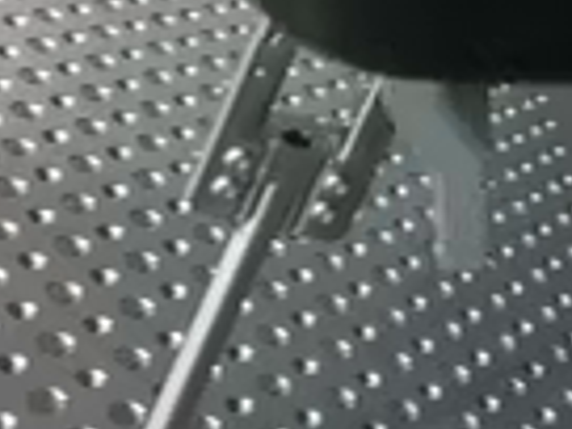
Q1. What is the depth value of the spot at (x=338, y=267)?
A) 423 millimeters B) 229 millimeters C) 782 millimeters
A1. A) 423 millimeters

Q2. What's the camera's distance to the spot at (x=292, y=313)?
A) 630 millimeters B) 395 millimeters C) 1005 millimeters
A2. B) 395 millimeters

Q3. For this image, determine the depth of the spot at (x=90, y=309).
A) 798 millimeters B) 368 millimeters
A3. B) 368 millimeters

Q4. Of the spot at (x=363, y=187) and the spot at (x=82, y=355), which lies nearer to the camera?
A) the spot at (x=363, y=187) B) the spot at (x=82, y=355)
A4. A) the spot at (x=363, y=187)

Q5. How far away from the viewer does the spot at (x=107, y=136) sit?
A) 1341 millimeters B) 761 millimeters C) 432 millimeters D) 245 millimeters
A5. C) 432 millimeters

